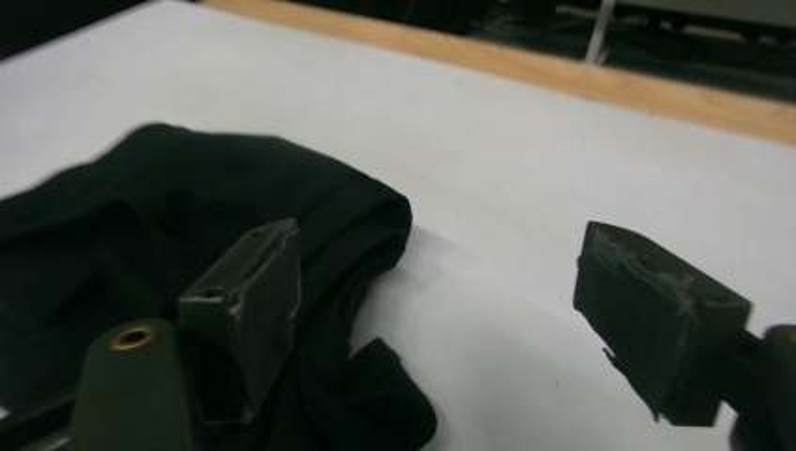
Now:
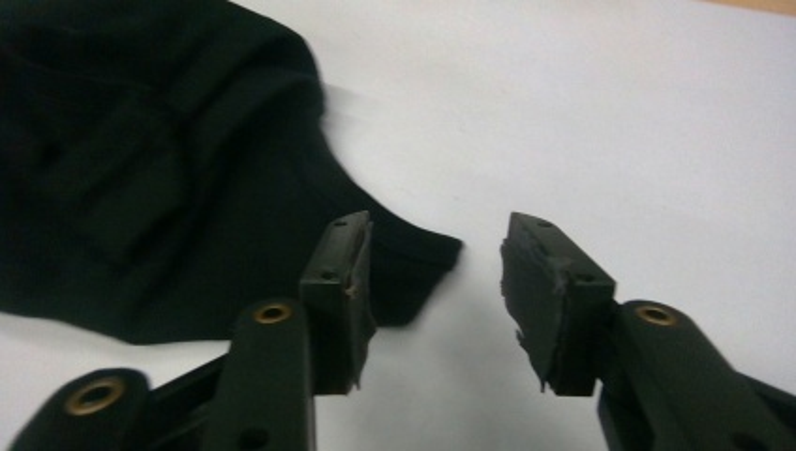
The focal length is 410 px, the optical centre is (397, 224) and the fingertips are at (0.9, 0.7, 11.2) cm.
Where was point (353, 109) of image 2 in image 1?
[443, 260]
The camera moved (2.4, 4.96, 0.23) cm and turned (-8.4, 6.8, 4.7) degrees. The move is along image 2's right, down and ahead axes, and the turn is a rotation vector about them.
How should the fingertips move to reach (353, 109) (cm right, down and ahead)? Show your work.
In image 1: (443, 260)
Lens distortion: small
With the camera's turn undone = (443, 260) rotated by (8.4, -6.8, -4.7) degrees = (394, 198)
Parallax in y = 198 - 109 = 89 px
Pixels from centre = 198 - 224 = -26 px
Depth = (focal length * move down - pixels from centre * move ahead) / parallax = (410 * 4.96 - (-26) * 0.23) / 89 = (2033.6 - (-5.98)) / 89 = 2039.58 / 89 = 22.9 cm
Right of the camera = (x - centre x) * depth / focal length = (353 - 397) * 22.9 / 410 = -2.5 cm
Down from the camera = (y - centre y) * depth / focal length = (109 - 224) * 22.9 / 410 = -6.4 cm
Offset = (right, down, depth) - fingertips = (-2.5, -6.4, 22.9) - (0.9, 0.7, 11.2) = (-3.4, -7.1, 11.7) cm
Would the fingertips close on that exact spot? no
